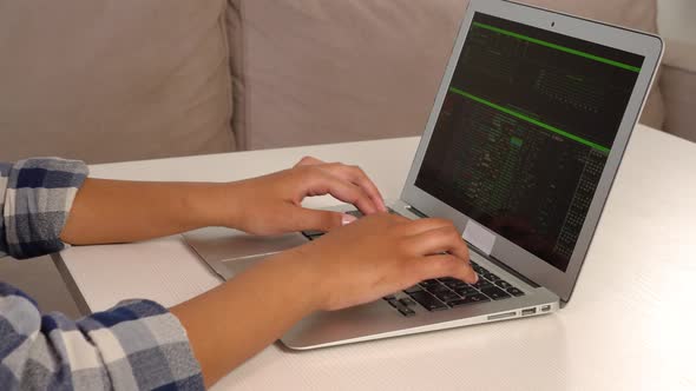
### Camera distance of the laptop screen seen at <529, 133>? (Unit: m) Round it. Format: JSON
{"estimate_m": 1.15}

### I'm wondering how far the laptop screen seen at <529, 133> is from the laptop keyboard seen at <446, 287>. (Unit: m) Round it. Format: JSON
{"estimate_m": 0.16}

